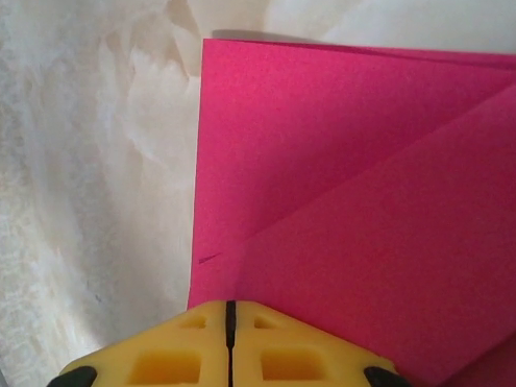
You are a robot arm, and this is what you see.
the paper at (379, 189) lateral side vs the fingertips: Right
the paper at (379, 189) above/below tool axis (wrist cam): Up 4.0 centimetres
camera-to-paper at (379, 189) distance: 6.7 centimetres
